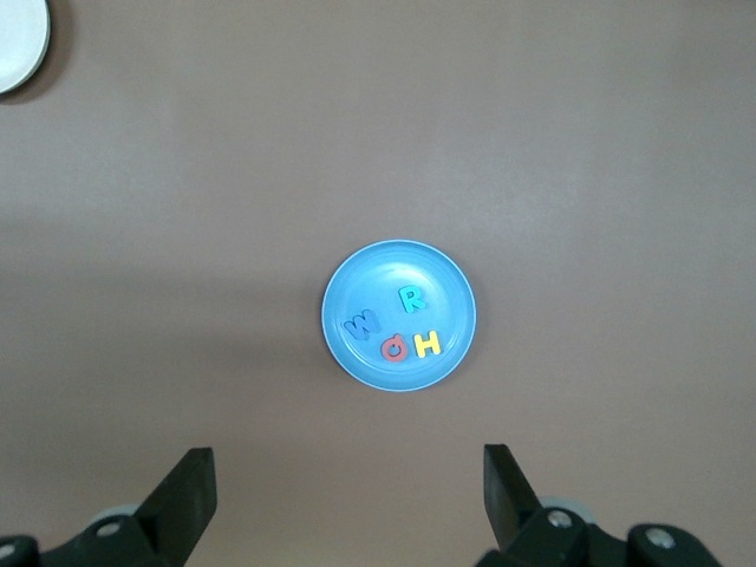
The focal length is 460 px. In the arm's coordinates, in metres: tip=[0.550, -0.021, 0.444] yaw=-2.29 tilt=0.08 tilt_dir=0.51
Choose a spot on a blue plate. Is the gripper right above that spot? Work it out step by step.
Blue plate: at (397, 301)
Where the gripper would land: (395, 300)
Gap right in the image ≈ 0.003 m
Gap up in the image ≈ -0.002 m
Image right, in the arm's axes = (cos(yaw), sin(yaw)) = (cos(-2.29), sin(-2.29)) = (-0.659, -0.752)
Image up, in the arm's axes = (-sin(yaw), cos(yaw)) = (0.752, -0.659)
Move = gap right × image right + gap up × image up = 0.003 × (-0.659, -0.752) + (-0.002) × (0.752, -0.659) = (-0.003, -0.001) m
New position = tip + move = (0.550, -0.021) + (-0.003, -0.001) = (0.547, -0.022) m
Length of the move = √((-0.003)² + (-0.001)²) = 0.003 m
Lined up (within 0.02 m)? 0.003 < 0.02, so yes
